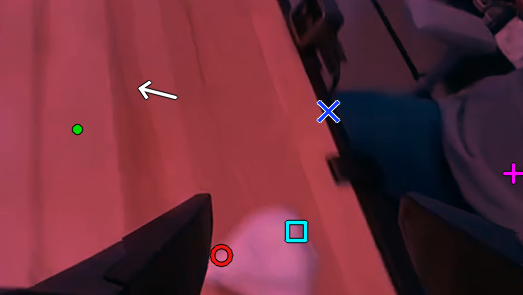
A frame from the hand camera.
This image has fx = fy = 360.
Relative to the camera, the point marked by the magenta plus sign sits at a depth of 20.5 in.
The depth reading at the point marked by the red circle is 8.2 in.
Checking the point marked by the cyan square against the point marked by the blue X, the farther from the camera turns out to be the point marked by the blue X.
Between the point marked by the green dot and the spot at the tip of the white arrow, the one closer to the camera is the point marked by the green dot.
